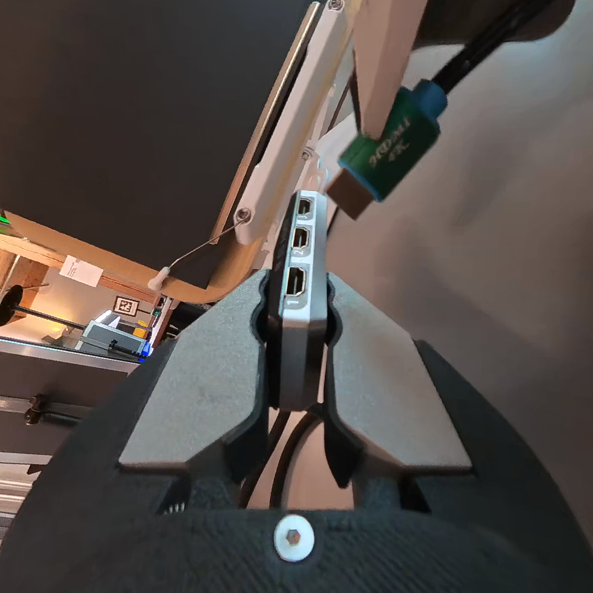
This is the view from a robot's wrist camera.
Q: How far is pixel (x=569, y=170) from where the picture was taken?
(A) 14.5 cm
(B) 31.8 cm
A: A
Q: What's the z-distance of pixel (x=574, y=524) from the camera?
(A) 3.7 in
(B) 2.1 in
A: B
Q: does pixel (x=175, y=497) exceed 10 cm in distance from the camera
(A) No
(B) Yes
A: A
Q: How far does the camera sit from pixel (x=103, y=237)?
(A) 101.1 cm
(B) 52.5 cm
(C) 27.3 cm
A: C
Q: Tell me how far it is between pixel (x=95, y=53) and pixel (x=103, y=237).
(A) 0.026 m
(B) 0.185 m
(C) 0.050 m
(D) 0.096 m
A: B
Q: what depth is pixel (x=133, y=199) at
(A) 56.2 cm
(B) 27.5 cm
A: B
